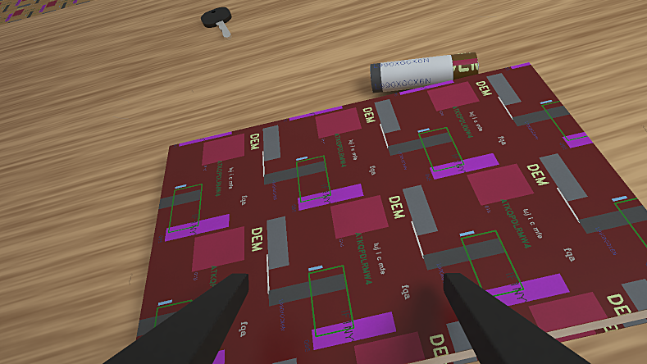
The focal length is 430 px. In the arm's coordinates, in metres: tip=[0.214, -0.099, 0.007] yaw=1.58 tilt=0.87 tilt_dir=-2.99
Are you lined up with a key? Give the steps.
Key: pixel (217, 20)
Spot straight below the gripper: (353, 301)
Gap right in the image ≈ -0.118 m
Gap up in the image ≈ 0.269 m
Image right, in the arm's axes = (cos(yaw), sin(yaw)) = (cos(1.58), sin(1.58)) = (-0.009, 1.000)
Image up, in the arm's axes = (-sin(yaw), cos(yaw)) = (-1.000, -0.009)
Move = gap right × image right + gap up × image up = -0.118 × (-0.009, 1.000) + 0.269 × (-1.000, -0.009) = (-0.268, -0.120) m
Target = tip + move = (0.214, -0.099) + (-0.268, -0.120) = (-0.054, -0.219) m
Distance to move = √((-0.268)² + (-0.120)²) = 0.294 m
Lined up (within 0.02 m)? 0.294 ≥ 0.02, so no
